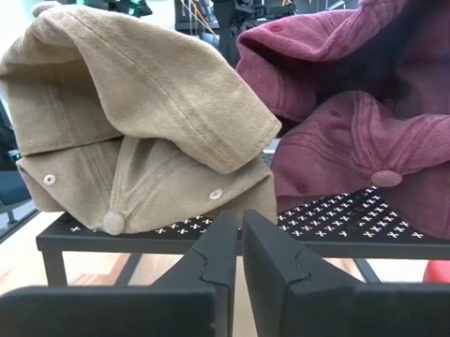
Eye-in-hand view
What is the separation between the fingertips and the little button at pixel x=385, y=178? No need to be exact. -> ~17 cm
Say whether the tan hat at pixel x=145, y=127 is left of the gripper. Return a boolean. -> True
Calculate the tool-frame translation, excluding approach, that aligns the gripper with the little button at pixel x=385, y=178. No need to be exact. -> 12 cm to the right / 3 cm down
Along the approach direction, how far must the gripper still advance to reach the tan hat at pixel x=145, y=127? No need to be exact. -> ~9 cm
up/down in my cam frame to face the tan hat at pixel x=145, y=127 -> Up
